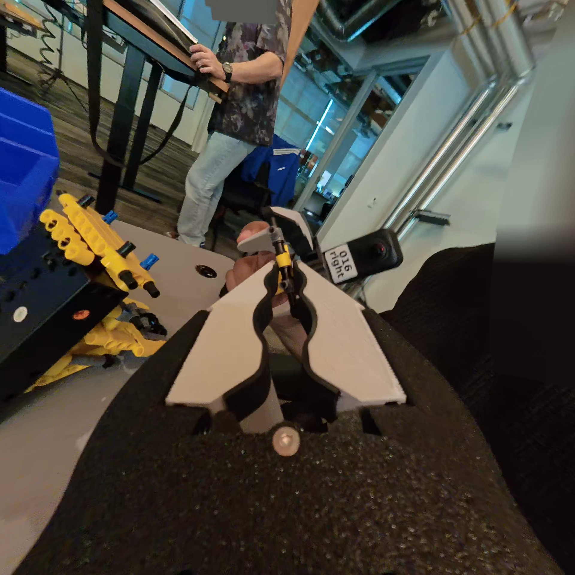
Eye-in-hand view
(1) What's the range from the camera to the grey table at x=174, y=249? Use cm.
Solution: 38.3 cm
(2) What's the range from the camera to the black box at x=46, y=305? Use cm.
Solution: 11.5 cm
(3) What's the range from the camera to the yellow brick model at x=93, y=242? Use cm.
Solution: 12.3 cm
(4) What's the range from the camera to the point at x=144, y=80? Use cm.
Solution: 437.5 cm
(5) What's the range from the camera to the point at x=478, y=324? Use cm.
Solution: 24.9 cm
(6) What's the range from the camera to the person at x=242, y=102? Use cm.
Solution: 130.2 cm
